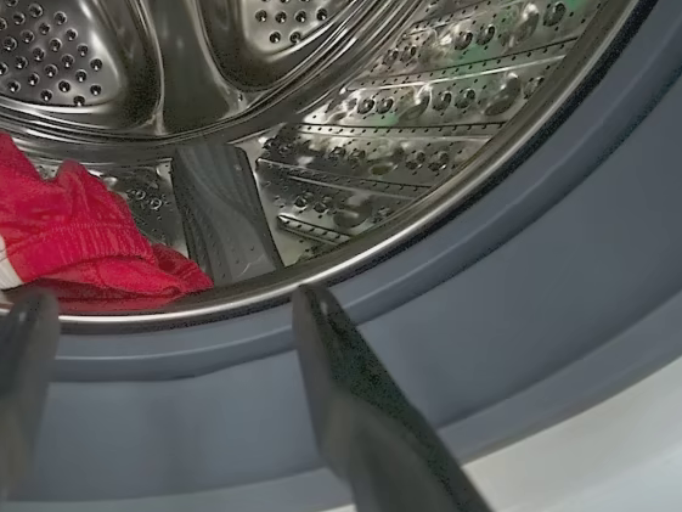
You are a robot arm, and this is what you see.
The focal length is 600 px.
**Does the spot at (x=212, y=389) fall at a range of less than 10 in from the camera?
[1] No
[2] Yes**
[2] Yes

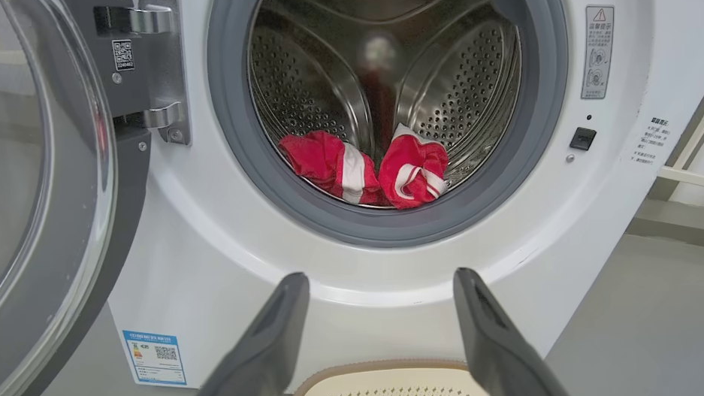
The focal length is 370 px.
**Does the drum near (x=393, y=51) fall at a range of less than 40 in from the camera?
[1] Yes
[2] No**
[1] Yes

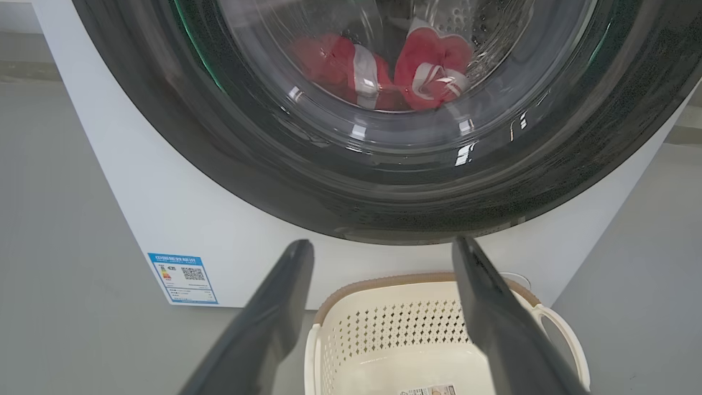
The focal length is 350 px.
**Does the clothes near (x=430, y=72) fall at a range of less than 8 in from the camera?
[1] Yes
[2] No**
[2] No

